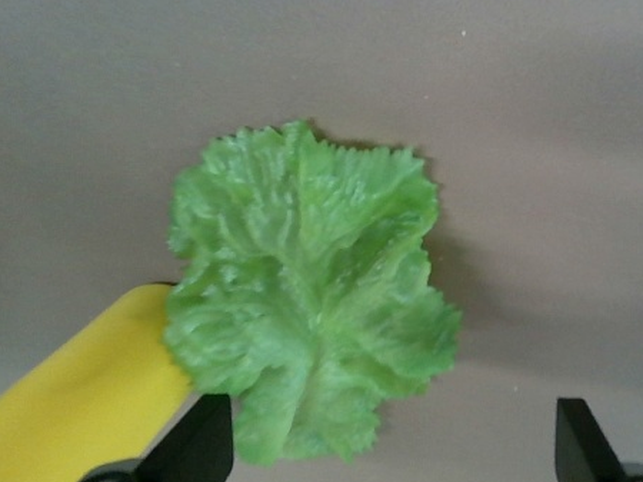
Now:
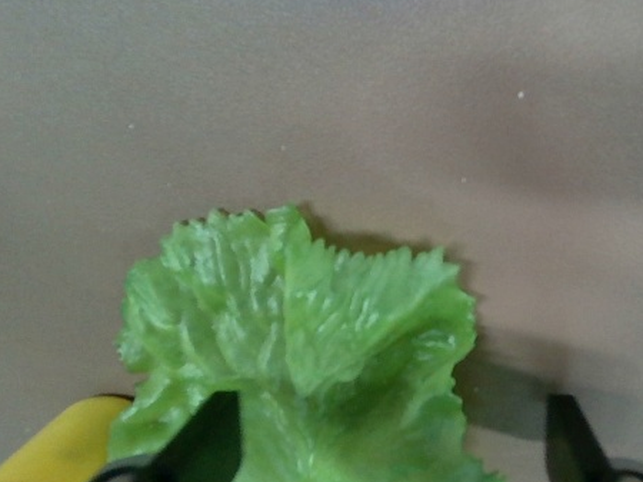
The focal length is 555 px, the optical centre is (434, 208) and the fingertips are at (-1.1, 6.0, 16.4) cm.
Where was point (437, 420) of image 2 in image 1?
[411, 269]
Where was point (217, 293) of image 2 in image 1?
[246, 189]
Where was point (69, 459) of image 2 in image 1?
[138, 318]
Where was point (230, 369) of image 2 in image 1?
[257, 248]
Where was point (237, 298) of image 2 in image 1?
[261, 192]
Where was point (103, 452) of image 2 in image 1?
[162, 316]
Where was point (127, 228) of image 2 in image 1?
[174, 144]
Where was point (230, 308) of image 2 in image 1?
[256, 200]
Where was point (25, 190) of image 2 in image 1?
[92, 118]
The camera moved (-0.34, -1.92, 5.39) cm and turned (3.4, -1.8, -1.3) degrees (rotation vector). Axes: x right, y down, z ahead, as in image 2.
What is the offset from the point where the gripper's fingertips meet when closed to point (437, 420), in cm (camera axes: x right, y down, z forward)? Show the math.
Match in image 1: (411, 269)
Lens distortion: small
Without the rotation = (411, 269) rotated by (-3.4, 1.8, 1.3) degrees = (427, 302)
Shift in y = 302 - 420 = -118 px
Pixels from centre = 302 - 208 = 94 px
Depth = (focal length * move down - pixels from centre * move ahead) / shift = (555 * (-1.92) - 94 * 5.39) / (-118) = (-1065.6 - 506.66) / (-118) = -1572.26 / (-118) = 13.3 cm
Right of the camera = (x - centre x) * depth / focal length = (437 - 434) * 13.3 / 555 = 0.1 cm
Down from the camera = (y - centre y) * depth / focal length = (420 - 208) * 13.3 / 555 = 5.1 cm
From the fingertips = (right, down, depth) - fingertips = (0.1, 5.1, 13.3) - (-1.1, 6.0, 16.4) = (1.2, -0.9, -3.1) cm
Is that point where the fingertips would close? maybe
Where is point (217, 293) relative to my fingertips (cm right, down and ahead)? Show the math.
Match in image 1: (246, 189)
Lens distortion: small
Without the rotation = (246, 189) rotated by (-3.4, 1.8, 1.3) degrees = (265, 218)
Shift in y = 218 - 293 = -75 px
Pixels from centre = 218 - 208 = 10 px
Depth = (focal length * move down - pixels from centre * move ahead) / shift = (555 * (-1.92) - 10 * 5.39) / (-75) = (-1065.6 - 53.9) / (-75) = -1119.5 / (-75) = 14.9 cm
Right of the camera = (x - centre x) * depth / focal length = (217 - 434) * 14.9 / 555 = -5.8 cm
Down from the camera = (y - centre y) * depth / focal length = (293 - 208) * 14.9 / 555 = 2.3 cm
From the fingertips = (right, down, depth) - fingertips = (-5.8, 2.3, 14.9) - (-1.1, 6.0, 16.4) = (-4.7, -3.7, -1.5) cm
Is that point where the fingertips would close? no
